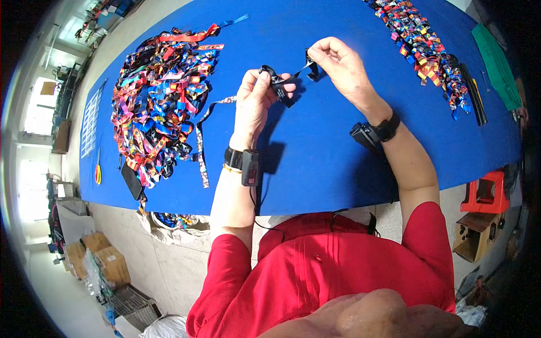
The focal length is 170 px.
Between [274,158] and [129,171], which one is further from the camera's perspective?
[129,171]

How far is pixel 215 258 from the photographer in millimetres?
281

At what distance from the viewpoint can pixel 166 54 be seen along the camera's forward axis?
1.400ft

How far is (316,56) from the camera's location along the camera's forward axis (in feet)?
0.79

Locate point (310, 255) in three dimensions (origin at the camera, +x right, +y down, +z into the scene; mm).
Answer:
(68, 147, 247)

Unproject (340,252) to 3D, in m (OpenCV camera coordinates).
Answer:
(0.120, 0.147, 0.244)

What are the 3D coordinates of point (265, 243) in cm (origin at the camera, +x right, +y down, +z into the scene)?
(-1.0, 23.1, 47.1)

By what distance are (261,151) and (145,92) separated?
40.7 cm

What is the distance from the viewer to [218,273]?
0.24 meters

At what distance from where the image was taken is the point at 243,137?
12.60 inches

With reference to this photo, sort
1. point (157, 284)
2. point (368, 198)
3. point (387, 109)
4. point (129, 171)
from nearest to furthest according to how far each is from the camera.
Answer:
point (387, 109), point (368, 198), point (129, 171), point (157, 284)

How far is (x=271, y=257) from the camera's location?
0.27m

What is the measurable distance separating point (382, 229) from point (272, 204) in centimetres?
102.0

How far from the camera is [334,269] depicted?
0.22 m

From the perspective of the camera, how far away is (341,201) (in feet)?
1.22

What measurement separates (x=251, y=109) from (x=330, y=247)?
0.28 metres

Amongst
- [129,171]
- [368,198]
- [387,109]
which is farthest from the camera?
[129,171]

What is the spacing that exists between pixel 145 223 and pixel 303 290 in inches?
44.57

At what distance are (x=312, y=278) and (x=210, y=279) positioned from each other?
0.547ft

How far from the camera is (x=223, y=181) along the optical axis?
345 millimetres

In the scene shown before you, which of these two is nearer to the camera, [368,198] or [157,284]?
[368,198]

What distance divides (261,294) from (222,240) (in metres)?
0.14
